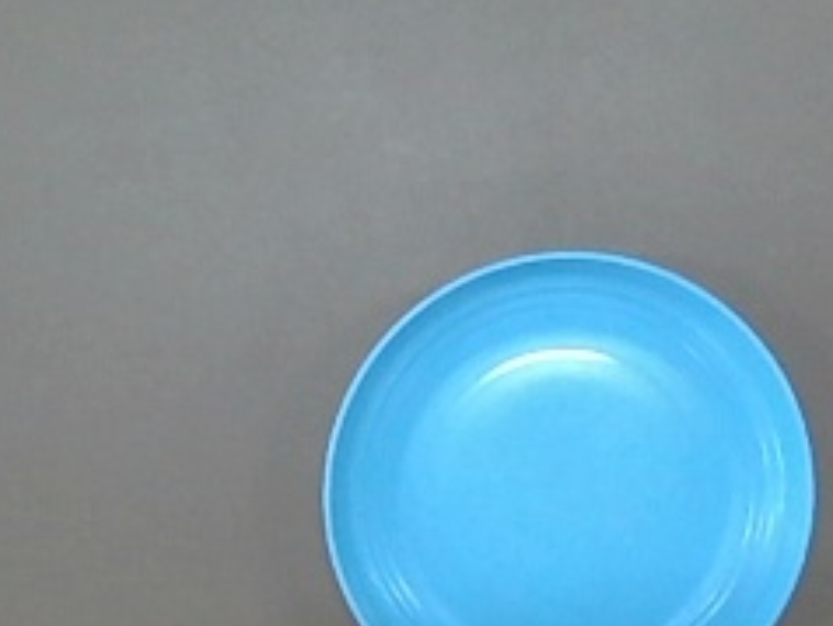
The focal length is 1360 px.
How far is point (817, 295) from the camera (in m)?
0.563
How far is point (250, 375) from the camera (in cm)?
56.5
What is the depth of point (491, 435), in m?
0.563
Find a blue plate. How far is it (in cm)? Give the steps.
Pixel: (568, 477)
Edges: (327, 494), (813, 494)
Apparent size = 813 − 327 = 486 px
Physical size ≈ 19.7 cm
Depth = focal length × physical size ÷ apparent size = 1360 × 19.7 ÷ 486 = 55.1 cm
